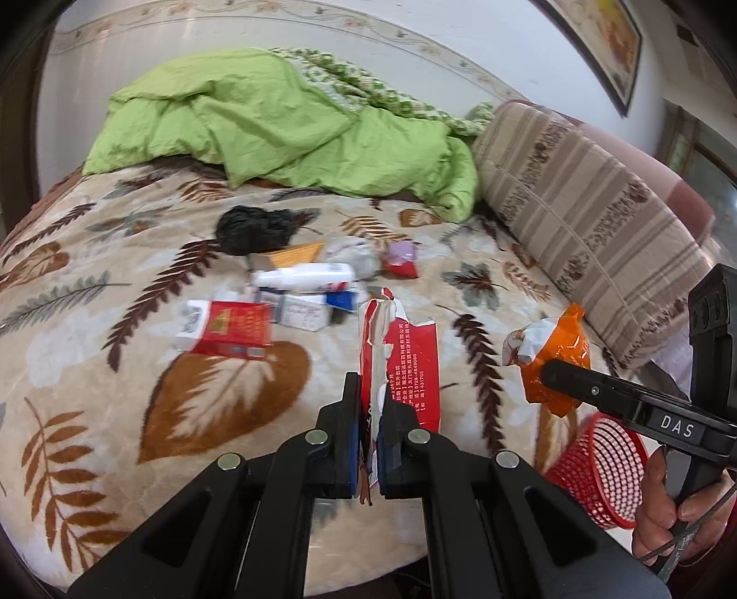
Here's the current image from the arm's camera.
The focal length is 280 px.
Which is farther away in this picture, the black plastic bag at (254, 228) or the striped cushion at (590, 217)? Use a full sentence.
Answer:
Between the striped cushion at (590, 217) and the black plastic bag at (254, 228), the one that lies farther from the camera is the striped cushion.
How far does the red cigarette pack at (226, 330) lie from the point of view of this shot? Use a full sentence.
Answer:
The range from the camera to the red cigarette pack at (226, 330) is 22.8 cm.
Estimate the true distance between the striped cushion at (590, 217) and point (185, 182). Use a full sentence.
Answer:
distance from the striped cushion at (590, 217) to point (185, 182) is roughly 88.6 cm
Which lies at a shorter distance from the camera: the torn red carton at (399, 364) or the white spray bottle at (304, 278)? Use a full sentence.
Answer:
Between the torn red carton at (399, 364) and the white spray bottle at (304, 278), the one that comes first in depth is the torn red carton.
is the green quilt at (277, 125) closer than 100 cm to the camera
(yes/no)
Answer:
yes
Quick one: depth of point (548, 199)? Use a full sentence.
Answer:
The depth of point (548, 199) is 57.1 cm.
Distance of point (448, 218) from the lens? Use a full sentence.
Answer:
In this image, the depth of point (448, 218) is roughly 69.3 cm.
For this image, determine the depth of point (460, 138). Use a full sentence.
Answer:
The camera is separated from point (460, 138) by 78.0 cm.
